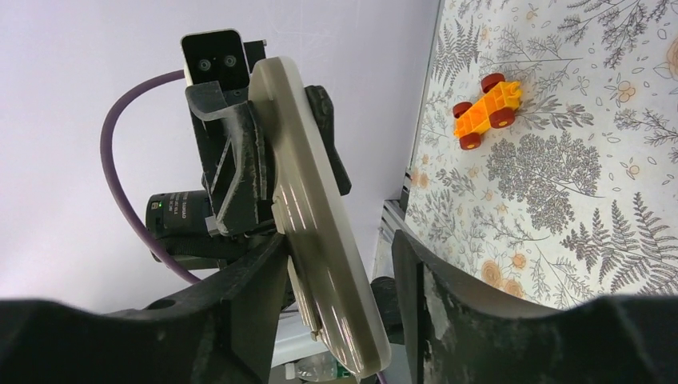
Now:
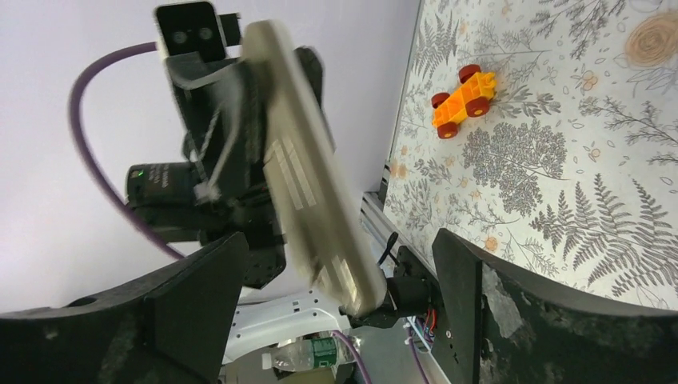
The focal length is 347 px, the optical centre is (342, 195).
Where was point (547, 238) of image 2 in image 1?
[580, 258]
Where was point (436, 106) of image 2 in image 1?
[457, 116]
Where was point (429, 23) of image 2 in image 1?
[449, 28]
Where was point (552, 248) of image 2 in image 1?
[587, 269]
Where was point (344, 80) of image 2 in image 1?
[363, 88]
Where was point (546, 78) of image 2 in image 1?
[577, 87]
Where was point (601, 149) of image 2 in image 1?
[641, 166]
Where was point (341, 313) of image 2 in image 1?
hidden
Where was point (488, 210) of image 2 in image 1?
[515, 225]
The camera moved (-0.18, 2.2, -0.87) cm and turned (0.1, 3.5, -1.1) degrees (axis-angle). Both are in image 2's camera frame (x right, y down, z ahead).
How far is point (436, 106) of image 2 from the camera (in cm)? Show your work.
Match in image 1: (457, 116)
Lens distortion: small
With the camera's turn undone = (457, 116) rotated by (-0.1, -3.5, 1.1) degrees = (435, 120)
Shift in y = 120 - 106 = 14 px
Pixels from centre = 120 - 195 = -75 px
Depth = (focal length * move down - pixels from centre * move ahead) / shift = (347 * 2.2 - (-75) * (-0.87)) / 14 = (763.4 - 65.25) / 14 = 698.15 / 14 = 49.9 cm
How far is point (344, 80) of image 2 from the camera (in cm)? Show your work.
Match in image 1: (363, 88)
Lens distortion: small
With the camera's turn undone = (363, 88) rotated by (-0.1, -3.5, 1.1) degrees = (344, 89)
Shift in y = 89 - 80 = 9 px, too small to triangulate
Depth by eye: about 68.6 cm
